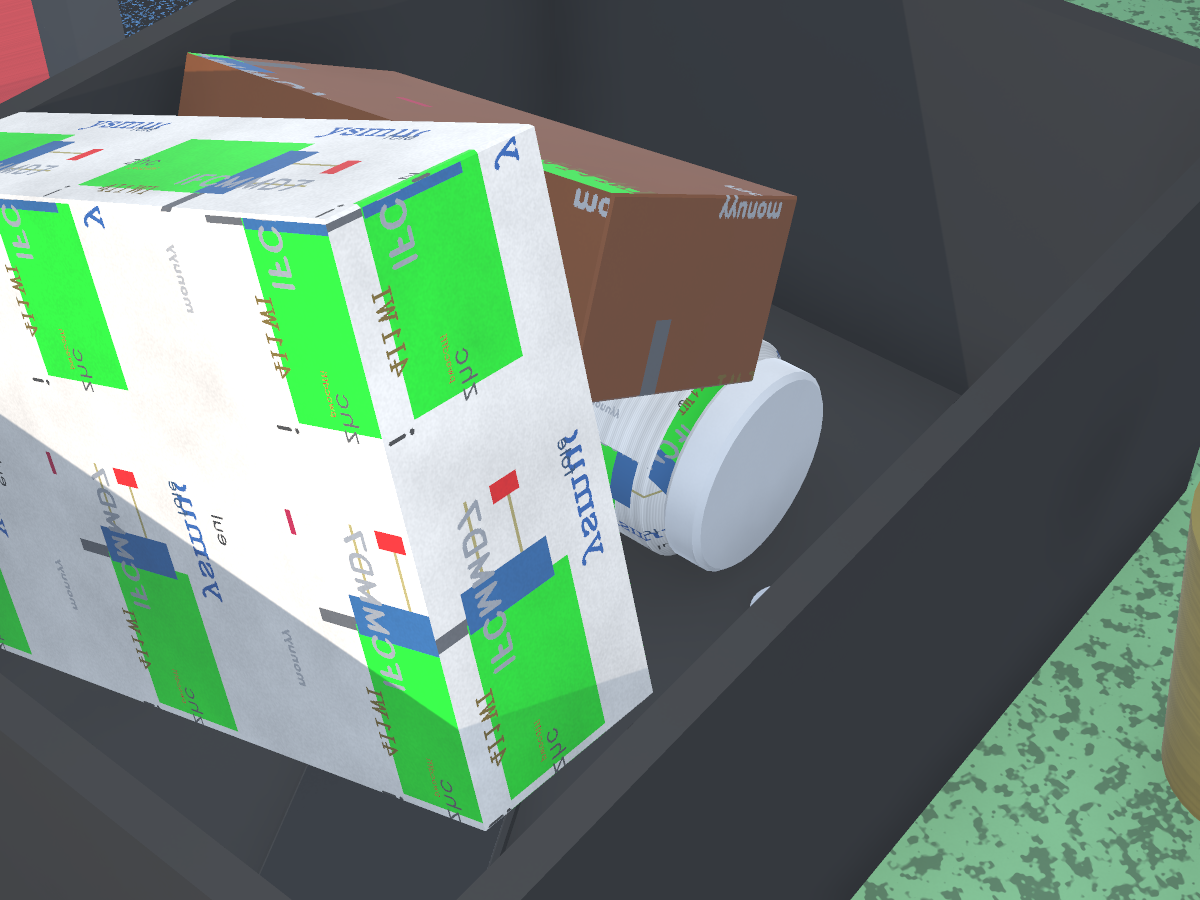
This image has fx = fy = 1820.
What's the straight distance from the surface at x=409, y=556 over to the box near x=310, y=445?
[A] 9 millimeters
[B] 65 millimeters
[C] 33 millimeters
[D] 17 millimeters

C

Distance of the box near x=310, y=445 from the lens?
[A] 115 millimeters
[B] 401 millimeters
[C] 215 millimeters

B

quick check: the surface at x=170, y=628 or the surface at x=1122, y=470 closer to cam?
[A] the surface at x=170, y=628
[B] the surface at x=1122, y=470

A

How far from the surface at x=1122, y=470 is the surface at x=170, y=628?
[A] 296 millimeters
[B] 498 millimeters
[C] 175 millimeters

A

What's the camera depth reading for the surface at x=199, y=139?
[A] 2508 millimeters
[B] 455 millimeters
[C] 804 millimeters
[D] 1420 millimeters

B

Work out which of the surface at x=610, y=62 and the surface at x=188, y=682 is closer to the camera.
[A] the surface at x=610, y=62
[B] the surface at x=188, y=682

B

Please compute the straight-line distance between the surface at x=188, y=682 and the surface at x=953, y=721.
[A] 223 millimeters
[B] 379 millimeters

A

